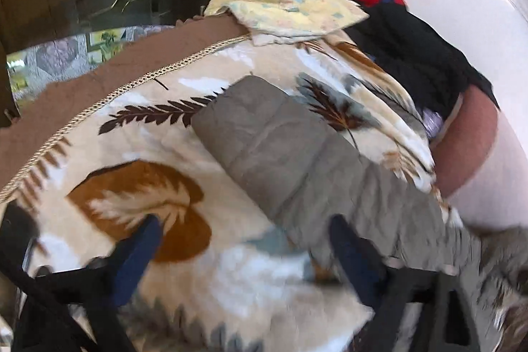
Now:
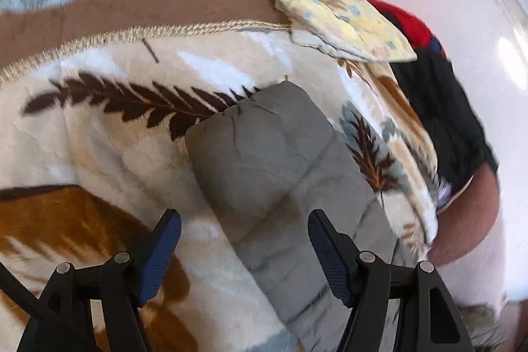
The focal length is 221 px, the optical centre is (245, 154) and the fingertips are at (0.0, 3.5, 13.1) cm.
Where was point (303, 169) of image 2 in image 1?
[262, 122]
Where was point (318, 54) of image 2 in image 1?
[276, 46]
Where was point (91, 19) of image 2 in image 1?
[117, 75]
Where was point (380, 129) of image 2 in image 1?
[341, 84]
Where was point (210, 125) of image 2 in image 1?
[200, 113]
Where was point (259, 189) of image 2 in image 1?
[235, 139]
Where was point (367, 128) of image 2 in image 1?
[320, 87]
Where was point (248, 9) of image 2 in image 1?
[216, 33]
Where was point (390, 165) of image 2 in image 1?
[349, 108]
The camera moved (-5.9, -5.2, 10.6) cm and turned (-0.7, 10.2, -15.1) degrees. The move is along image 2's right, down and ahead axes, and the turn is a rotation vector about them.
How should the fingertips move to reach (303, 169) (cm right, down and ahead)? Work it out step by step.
Match in image 1: (262, 122)
Lens distortion: small
With the camera's turn undone = (262, 122) rotated by (0.7, -10.2, 15.1) degrees = (231, 120)
Disparity in x = 231 - 303 = -72 px
Pixels from centre = 231 - 245 = -14 px
Depth = (focal length * move right - pixels from centre * move ahead) / disparity = (221 * (-5.9) - (-14) * 10.6) / (-72) = (-1303.9 - (-148.4)) / (-72) = -1155.5 / (-72) = 16.0 cm
Right of the camera = (x - centre x) * depth / focal length = (303 - 245) * 16.0 / 221 = 4.2 cm
Down from the camera = (y - centre y) * depth / focal length = (169 - 154) * 16.0 / 221 = 1.1 cm
Offset = (right, down, depth) - fingertips = (4.2, 1.1, 16.0) - (0.0, 3.5, 13.1) = (4.2, -2.4, 2.9) cm
If I closed now, would that point be between the fingertips? no
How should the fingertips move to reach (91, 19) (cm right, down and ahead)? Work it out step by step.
Match in image 1: (117, 75)
Lens distortion: too large to triangulate
Depth by eye ≈ 14.0 cm
Right of the camera ≈ -14.5 cm
Down from the camera ≈ -12.7 cm
Offset = (right, down, depth) - fingertips = (-14.5, -12.7, 14.0) - (0.0, 3.5, 13.1) = (-14.5, -16.2, 0.9) cm
If I closed now, would that point be between the fingertips? no
